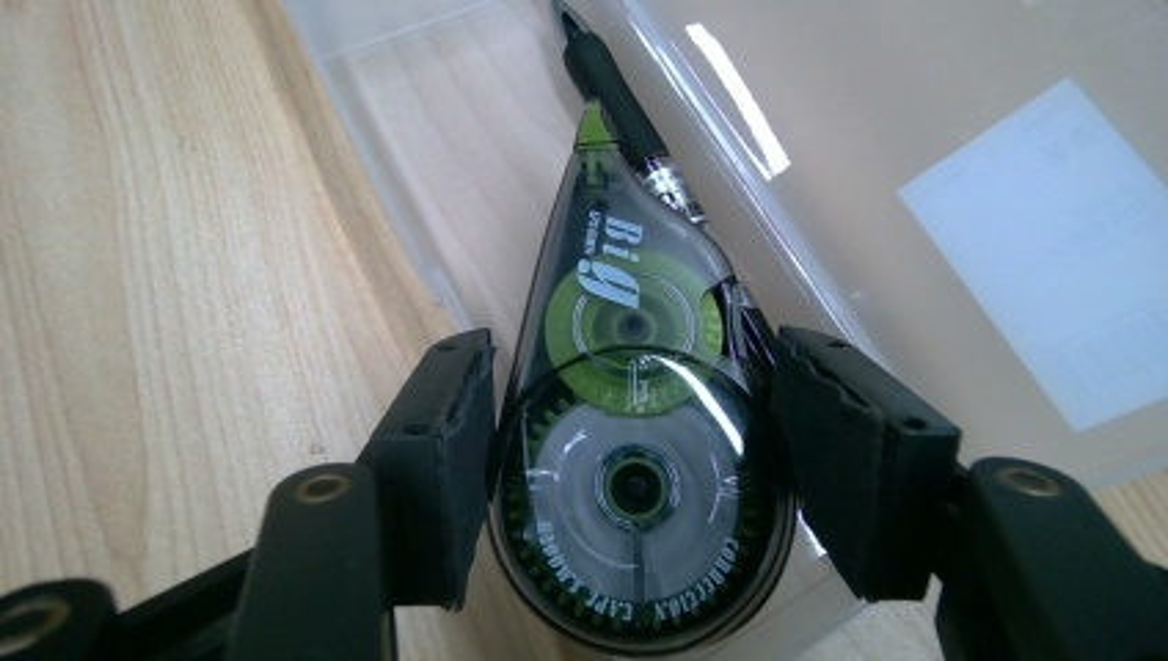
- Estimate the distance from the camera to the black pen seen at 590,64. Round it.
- 15 cm
